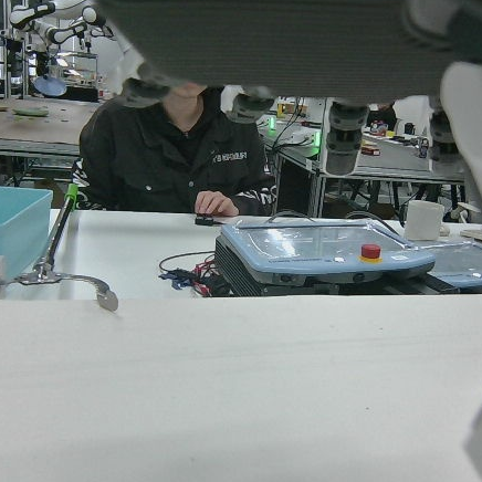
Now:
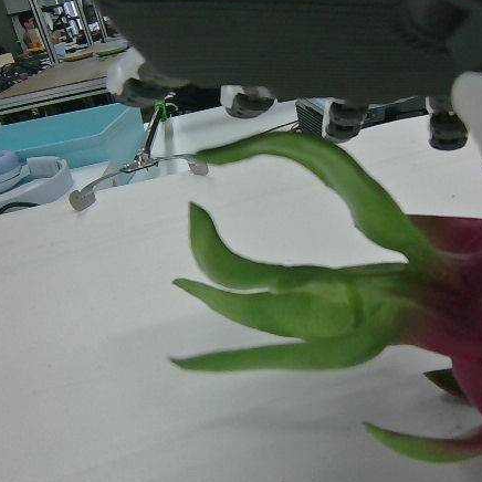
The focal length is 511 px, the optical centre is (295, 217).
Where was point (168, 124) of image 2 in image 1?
[74, 218]
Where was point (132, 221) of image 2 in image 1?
[16, 356]
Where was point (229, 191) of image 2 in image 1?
[136, 341]
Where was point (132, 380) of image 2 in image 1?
out of view
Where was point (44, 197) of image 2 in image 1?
out of view
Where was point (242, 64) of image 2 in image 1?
on the gripper
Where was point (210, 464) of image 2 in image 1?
out of view
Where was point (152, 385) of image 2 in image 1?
out of view
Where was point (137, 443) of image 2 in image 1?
out of view
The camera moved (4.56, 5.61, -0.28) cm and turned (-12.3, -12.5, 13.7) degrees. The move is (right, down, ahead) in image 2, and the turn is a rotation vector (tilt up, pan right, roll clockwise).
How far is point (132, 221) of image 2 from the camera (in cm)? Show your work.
In image 1: (16, 356)
Lens distortion: small
Without the rotation = (16, 356) rotated by (12.3, 12.5, -13.7) degrees = (178, 279)
Disparity in y = 279 - 221 = 58 px
Pixels from centre = 279 - 217 = 62 px
Depth = (focal length * move down - pixels from centre * move ahead) / disparity = (511 * 5.61 - 62 * (-0.28)) / 58 = (2866.71 - (-17.36)) / 58 = 2884.07 / 58 = 49.7 cm
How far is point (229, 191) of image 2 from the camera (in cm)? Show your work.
In image 1: (136, 341)
Lens distortion: small
Without the rotation = (136, 341) rotated by (12.3, 12.5, -13.7) degrees = (273, 246)
Disparity in y = 246 - 191 = 55 px
Pixels from centre = 246 - 217 = 29 px
Depth = (focal length * move down - pixels from centre * move ahead) / disparity = (511 * 5.61 - 29 * (-0.28)) / 55 = (2866.71 - (-8.12)) / 55 = 2874.83 / 55 = 52.3 cm
